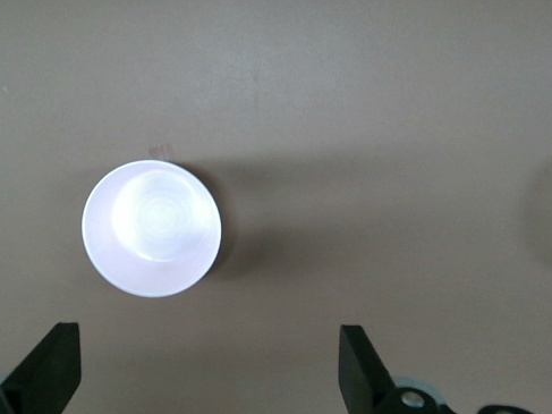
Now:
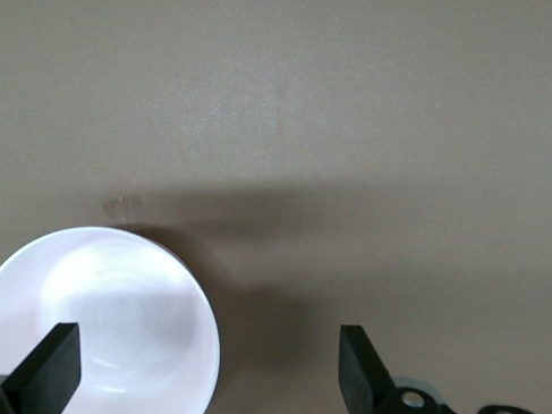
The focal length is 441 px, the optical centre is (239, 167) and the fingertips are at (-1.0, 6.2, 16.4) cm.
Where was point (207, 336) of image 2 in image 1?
[214, 226]
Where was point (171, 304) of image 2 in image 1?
[193, 211]
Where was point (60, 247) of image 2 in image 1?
[127, 174]
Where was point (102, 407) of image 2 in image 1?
[154, 269]
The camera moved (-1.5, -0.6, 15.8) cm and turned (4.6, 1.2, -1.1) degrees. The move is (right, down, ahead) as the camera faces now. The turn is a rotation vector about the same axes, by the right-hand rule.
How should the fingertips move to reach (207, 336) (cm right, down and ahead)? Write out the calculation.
In image 1: (214, 226)
Lens distortion: small
Without the rotation = (214, 226) rotated by (-4.6, -1.2, 1.1) degrees = (203, 262)
Shift in y = 262 - 336 = -74 px
Pixels from centre = 262 - 167 = 95 px
Depth = (focal length * move down - pixels from centre * move ahead) / shift = (441 * (-0.6) - 95 * 15.8) / (-74) = (-264.6 - 1501) / (-74) = -1765.6 / (-74) = 23.9 cm
Right of the camera = (x - centre x) * depth / focal length = (207 - 239) * 23.9 / 441 = -1.7 cm
Down from the camera = (y - centre y) * depth / focal length = (336 - 167) * 23.9 / 441 = 9.2 cm
From the fingertips = (right, down, depth) - fingertips = (-1.7, 9.2, 23.9) - (-1.0, 6.2, 16.4) = (-0.7, 3.0, 7.5) cm
Between the fingers? no
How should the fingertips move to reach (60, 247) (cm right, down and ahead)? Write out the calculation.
In image 1: (127, 174)
Lens distortion: small
Without the rotation = (127, 174) rotated by (-4.6, -1.2, 1.1) degrees = (116, 207)
Shift in x = 116 - 60 = 56 px
Pixels from centre = 116 - 239 = -123 px
Depth = (focal length * move right - pixels from centre * move ahead) / shift = (441 * (-1.5) - (-123) * 15.8) / 56 = (-661.5 - (-1943.4)) / 56 = 1281.9 / 56 = 22.9 cm
Right of the camera = (x - centre x) * depth / focal length = (60 - 239) * 22.9 / 441 = -9.3 cm
Down from the camera = (y - centre y) * depth / focal length = (247 - 167) * 22.9 / 441 = 4.2 cm
From the fingertips = (right, down, depth) - fingertips = (-9.3, 4.2, 22.9) - (-1.0, 6.2, 16.4) = (-8.3, -2.0, 6.5) cm
Between the fingers? no
